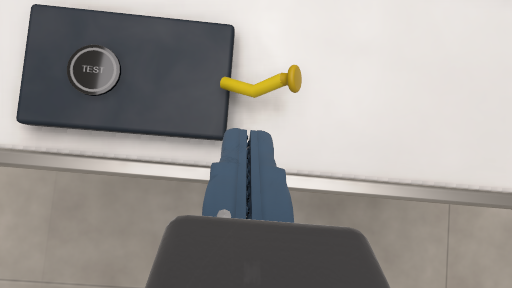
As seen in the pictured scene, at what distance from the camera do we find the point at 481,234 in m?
1.030

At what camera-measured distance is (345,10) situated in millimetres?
290

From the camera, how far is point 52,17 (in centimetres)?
25.3

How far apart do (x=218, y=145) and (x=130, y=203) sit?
0.785 metres

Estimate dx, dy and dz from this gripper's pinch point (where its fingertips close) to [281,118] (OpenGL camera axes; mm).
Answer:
(26, 22, -110)

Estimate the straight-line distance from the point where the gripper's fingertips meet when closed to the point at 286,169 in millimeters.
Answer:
113

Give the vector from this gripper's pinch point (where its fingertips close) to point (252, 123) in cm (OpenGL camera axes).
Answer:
(0.2, 1.7, -10.8)

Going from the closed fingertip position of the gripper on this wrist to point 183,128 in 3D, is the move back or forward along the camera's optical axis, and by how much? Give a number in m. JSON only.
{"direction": "forward", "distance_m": 0.085}

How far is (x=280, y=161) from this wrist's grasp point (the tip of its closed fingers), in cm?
11.1

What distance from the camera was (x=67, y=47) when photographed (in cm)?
25.2

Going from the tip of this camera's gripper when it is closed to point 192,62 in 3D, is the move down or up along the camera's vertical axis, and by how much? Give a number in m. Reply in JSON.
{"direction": "up", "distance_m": 0.065}

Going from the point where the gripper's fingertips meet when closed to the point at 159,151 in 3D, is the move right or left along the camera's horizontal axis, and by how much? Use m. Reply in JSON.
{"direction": "left", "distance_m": 0.075}

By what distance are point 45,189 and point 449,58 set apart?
104.2 cm

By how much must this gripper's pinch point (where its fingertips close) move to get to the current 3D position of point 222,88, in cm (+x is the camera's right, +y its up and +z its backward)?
(-2.2, 4.4, -9.0)

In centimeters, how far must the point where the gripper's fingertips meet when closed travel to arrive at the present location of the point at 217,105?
9.7

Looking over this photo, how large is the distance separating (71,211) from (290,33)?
0.919 meters

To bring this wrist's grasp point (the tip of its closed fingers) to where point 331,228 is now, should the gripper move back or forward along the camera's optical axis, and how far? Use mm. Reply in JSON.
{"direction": "back", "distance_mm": 118}

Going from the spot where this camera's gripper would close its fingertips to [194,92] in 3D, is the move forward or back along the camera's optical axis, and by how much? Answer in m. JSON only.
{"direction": "forward", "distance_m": 0.088}

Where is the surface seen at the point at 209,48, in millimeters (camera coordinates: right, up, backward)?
(-37, 76, -260)

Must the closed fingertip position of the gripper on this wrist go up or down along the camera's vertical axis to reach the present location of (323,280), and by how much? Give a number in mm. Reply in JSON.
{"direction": "down", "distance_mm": 17}
